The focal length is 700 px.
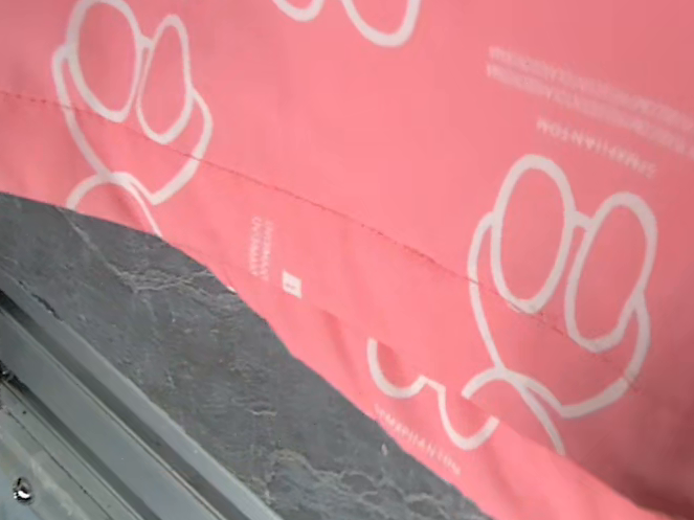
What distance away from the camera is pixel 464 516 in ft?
0.484

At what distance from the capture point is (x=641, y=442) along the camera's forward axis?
0.103 metres

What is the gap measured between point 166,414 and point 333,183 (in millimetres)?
110

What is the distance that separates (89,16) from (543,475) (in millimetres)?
124

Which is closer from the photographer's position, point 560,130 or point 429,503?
point 560,130

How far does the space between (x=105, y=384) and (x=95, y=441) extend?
0.024 meters

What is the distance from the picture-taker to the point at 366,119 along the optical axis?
0.131 m

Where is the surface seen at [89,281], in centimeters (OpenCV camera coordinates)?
(-7.0, 0.6, 23.8)

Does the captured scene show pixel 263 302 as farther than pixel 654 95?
Yes

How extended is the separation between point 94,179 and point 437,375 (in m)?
0.090

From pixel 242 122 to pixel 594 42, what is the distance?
7.7 cm

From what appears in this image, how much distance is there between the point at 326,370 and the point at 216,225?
37 millimetres

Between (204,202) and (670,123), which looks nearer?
(670,123)

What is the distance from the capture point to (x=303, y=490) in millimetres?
187

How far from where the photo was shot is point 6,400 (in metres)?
0.304

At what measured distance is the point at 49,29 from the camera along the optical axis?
169 millimetres

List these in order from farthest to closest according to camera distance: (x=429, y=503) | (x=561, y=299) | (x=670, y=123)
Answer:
(x=429, y=503), (x=561, y=299), (x=670, y=123)

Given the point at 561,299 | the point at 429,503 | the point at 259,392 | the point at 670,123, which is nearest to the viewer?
the point at 670,123

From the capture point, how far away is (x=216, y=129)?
15.7 cm

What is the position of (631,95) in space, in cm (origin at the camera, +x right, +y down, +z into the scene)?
(4.0, -2.2, 9.3)

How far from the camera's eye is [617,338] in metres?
0.103

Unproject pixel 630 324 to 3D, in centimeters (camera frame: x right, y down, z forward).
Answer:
(4.3, 0.9, 10.1)

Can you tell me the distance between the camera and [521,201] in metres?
0.112
